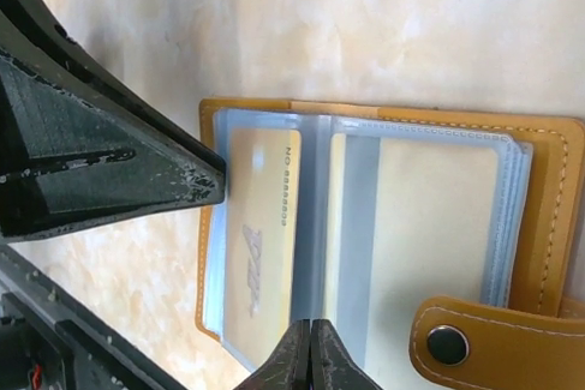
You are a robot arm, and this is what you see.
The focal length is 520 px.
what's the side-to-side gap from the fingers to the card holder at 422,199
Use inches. 1.2 in to the right
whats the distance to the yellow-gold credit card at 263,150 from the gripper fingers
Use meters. 0.067 m
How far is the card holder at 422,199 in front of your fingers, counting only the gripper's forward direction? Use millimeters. 19 mm
